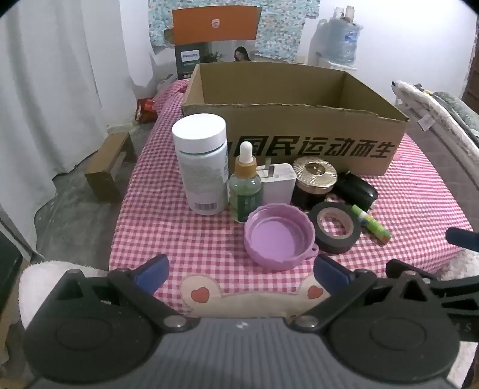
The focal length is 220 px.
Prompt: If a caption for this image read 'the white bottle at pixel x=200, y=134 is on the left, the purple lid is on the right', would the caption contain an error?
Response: no

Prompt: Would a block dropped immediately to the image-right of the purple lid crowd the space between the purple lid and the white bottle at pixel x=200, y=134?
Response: no

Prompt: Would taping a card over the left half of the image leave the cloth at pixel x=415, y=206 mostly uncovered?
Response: yes

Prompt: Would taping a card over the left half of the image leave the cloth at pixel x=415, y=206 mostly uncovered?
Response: yes

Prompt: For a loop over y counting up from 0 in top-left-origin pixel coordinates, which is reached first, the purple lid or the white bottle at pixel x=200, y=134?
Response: the white bottle

